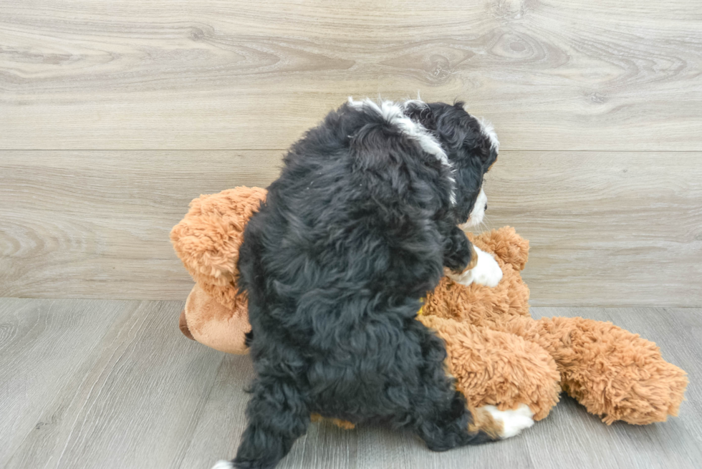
The span of the brown teddy bear from edge to edge is 21.4 cm.
The longest measurement of the brown teddy bear is around 48.0 cm.
